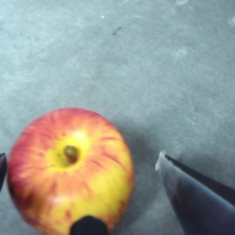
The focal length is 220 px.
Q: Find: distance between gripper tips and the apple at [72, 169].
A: around 3.2 centimeters
